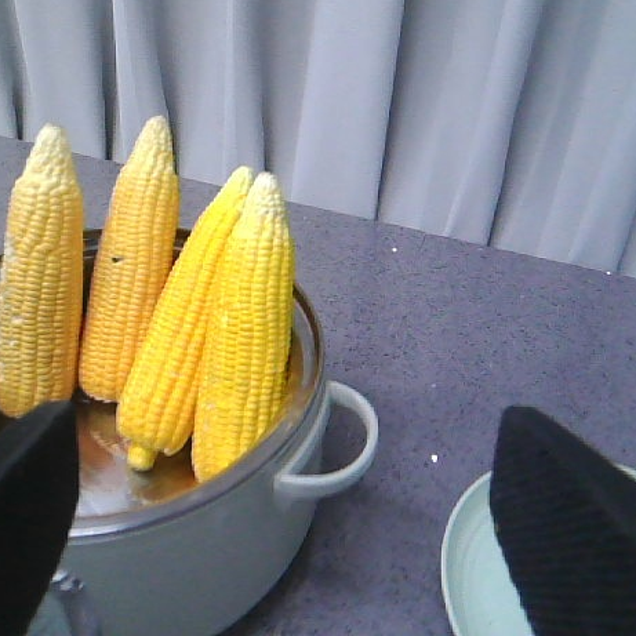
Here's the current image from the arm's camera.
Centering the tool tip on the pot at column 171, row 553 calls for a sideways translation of 51 millimeters left.
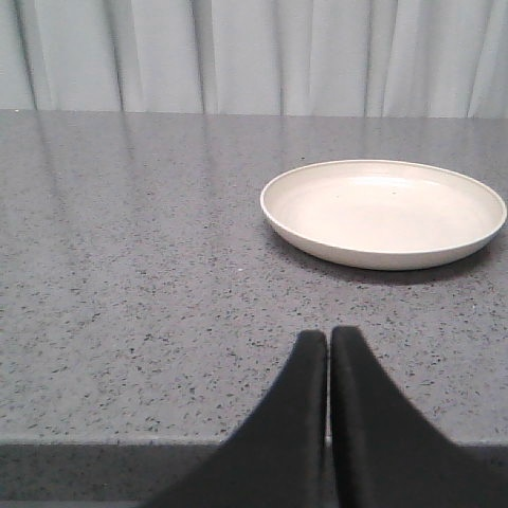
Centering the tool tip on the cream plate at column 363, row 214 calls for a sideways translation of 37 millimeters right.
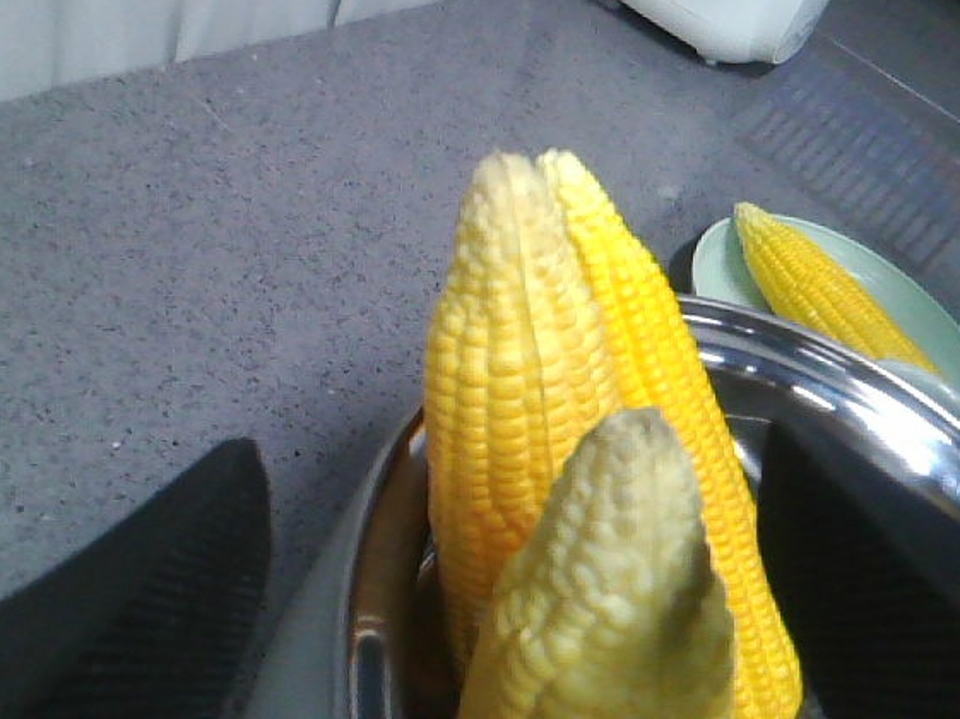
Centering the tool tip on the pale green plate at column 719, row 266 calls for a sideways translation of 138 millimeters right.
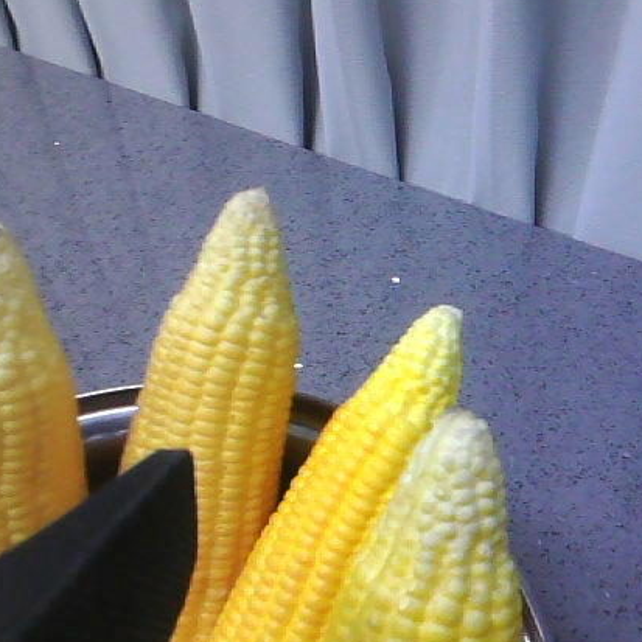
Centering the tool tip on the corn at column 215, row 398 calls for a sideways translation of 59 millimeters left.
